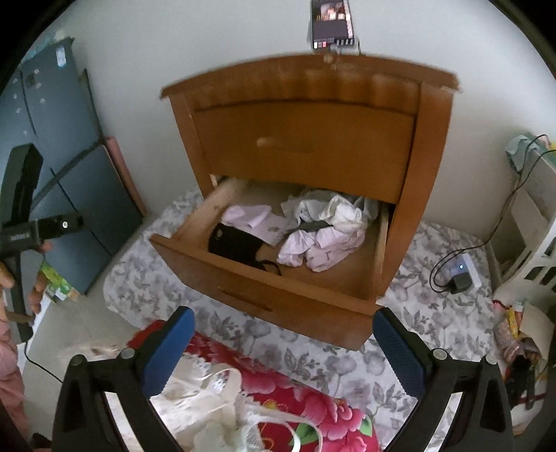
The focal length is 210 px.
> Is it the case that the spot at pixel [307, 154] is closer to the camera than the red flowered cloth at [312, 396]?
no
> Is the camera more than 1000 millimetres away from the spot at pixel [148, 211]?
yes
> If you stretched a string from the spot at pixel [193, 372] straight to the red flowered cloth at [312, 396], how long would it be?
160 millimetres
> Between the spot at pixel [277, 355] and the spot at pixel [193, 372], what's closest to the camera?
the spot at pixel [193, 372]
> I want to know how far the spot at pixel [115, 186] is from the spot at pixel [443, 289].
1955 millimetres
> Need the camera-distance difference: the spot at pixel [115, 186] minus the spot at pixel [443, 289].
760 millimetres
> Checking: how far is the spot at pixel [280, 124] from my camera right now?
292 millimetres
